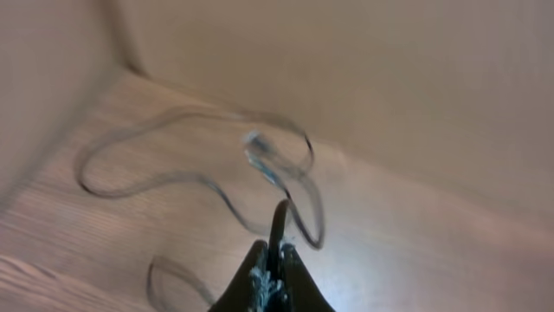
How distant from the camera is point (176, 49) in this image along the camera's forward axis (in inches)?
19.86

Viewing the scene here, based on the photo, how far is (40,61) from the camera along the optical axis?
0.431 m

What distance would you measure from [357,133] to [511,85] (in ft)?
0.766

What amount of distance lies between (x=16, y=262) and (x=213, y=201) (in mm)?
290

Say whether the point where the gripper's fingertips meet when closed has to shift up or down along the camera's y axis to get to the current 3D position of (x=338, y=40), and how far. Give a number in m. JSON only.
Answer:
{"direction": "up", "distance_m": 0.194}

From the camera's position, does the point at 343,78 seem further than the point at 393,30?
Yes

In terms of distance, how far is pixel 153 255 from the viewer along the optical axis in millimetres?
439

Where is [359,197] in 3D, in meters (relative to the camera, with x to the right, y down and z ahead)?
(0.158, 0.078, 0.543)

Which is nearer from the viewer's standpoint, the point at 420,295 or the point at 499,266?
the point at 420,295

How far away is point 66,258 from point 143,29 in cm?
39.1

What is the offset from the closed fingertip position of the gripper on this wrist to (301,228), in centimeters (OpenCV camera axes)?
(4.3, 9.3, 40.1)

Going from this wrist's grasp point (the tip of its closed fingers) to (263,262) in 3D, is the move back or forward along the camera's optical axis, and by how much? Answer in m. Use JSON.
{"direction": "back", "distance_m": 0.019}

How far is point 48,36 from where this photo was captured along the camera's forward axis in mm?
430

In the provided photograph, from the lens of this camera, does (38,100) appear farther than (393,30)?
Yes

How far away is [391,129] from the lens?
0.498 meters

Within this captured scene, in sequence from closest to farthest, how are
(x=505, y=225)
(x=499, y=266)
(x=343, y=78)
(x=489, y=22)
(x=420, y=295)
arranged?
(x=489, y=22) < (x=343, y=78) < (x=420, y=295) < (x=499, y=266) < (x=505, y=225)

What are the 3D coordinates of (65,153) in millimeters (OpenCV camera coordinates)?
(-375, -5, 491)

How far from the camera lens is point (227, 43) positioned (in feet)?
1.494

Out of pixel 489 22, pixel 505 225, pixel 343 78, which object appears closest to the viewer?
pixel 489 22

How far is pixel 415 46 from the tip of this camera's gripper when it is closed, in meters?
0.365

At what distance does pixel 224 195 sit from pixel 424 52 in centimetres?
37.8

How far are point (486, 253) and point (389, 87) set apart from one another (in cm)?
38.3

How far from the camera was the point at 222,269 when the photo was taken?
0.445 meters

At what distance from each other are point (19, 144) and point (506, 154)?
2.600 ft

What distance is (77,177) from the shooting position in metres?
0.476

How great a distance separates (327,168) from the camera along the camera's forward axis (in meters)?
0.562

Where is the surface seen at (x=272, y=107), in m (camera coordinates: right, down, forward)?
(-0.011, -0.095, 0.551)
